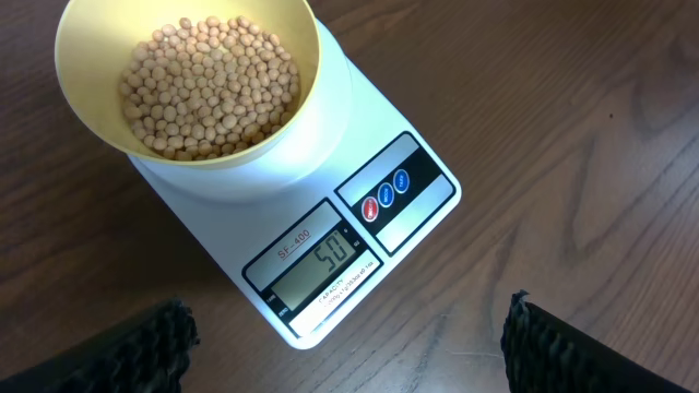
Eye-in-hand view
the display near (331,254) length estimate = 2.0in.
